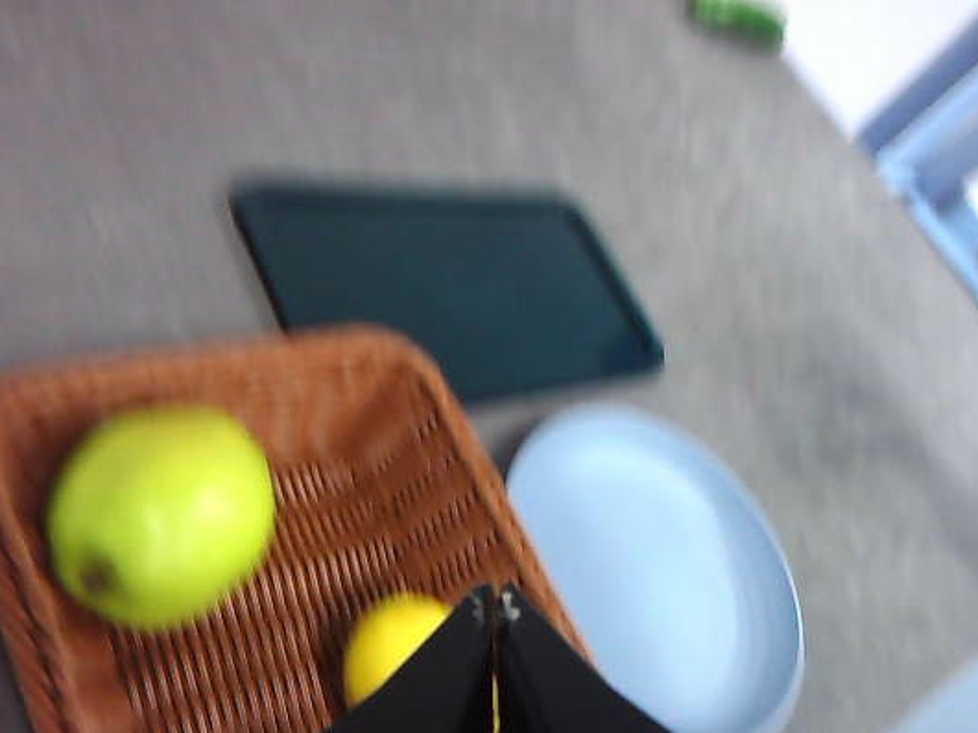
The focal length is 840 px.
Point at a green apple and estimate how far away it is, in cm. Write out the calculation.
Pixel: (159, 512)
Endpoints: (140, 409), (182, 621)
Size in the image = sqrt((182 - 140)^2 + (621 - 409)^2) = 216 px
Actual size: about 7.7 cm
Distance from the camera = focal length * actual size / size in the image = 840 * 7.7 / 216 = 29.9 cm
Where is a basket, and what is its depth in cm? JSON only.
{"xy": [393, 503], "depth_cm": 39.9}
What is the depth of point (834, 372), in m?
0.698
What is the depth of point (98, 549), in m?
0.273
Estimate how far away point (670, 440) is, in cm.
52.4
